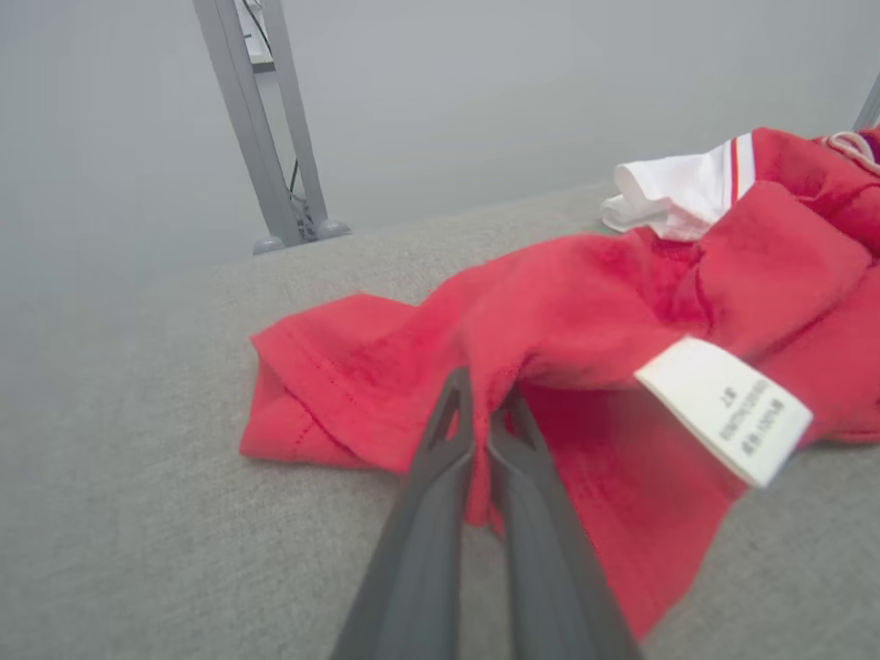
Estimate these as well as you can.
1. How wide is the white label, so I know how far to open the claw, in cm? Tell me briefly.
Best guess: 3 cm.
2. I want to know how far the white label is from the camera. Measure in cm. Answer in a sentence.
I'd estimate 9 cm.
